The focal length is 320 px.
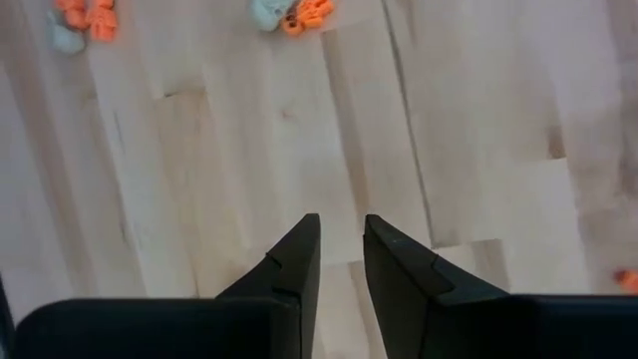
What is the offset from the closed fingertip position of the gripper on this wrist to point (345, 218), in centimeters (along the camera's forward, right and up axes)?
(11.3, 0.9, -0.9)

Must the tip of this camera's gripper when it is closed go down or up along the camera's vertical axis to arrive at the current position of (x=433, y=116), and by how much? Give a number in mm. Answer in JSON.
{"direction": "up", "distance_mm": 58}

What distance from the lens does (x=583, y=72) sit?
0.616 feet

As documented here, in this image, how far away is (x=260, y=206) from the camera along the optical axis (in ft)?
0.763

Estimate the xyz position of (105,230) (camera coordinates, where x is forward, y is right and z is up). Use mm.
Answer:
(258, -170, -42)

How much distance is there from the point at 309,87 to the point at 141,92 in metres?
0.129

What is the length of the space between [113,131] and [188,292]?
138 mm

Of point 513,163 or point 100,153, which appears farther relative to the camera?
point 100,153

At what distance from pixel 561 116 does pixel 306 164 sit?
6.27 inches

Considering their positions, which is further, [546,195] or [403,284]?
[546,195]

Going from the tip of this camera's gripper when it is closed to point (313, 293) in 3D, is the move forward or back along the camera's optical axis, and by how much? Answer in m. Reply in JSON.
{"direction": "back", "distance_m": 0.027}

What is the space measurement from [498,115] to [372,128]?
0.254ft

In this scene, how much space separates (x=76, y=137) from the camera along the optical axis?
255mm

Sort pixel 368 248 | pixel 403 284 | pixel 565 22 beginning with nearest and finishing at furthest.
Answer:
pixel 403 284 → pixel 368 248 → pixel 565 22

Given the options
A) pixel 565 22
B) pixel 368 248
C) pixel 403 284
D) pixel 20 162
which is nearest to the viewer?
pixel 403 284

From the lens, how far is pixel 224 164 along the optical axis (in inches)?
9.23

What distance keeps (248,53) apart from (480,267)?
21.1 centimetres

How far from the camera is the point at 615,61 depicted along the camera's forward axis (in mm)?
185

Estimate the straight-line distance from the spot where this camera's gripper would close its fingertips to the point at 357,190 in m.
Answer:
0.111

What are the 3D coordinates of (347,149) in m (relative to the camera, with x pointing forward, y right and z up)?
(0.217, 0.021, 0.019)

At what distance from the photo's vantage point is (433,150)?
207 mm

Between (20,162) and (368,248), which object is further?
(20,162)

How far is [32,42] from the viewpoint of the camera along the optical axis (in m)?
0.254

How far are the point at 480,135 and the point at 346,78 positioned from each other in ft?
0.303

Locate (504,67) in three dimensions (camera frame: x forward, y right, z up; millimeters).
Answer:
(195, 114, 67)

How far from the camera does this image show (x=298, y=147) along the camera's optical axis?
8.79 inches

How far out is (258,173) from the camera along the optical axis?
0.230 meters
